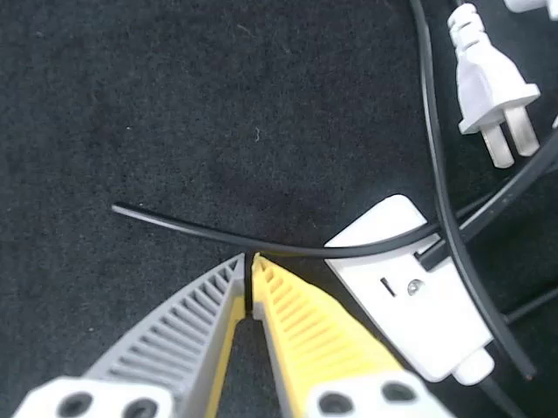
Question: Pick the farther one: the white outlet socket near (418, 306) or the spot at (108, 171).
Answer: spot at (108, 171)

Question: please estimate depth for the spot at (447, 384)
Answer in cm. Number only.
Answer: 12.7

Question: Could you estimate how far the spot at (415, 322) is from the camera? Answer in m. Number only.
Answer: 0.111

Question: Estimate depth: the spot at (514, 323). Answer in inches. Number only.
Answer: 5.0

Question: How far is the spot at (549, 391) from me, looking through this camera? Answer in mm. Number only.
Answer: 125

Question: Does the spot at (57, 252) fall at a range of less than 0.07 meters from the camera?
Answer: No

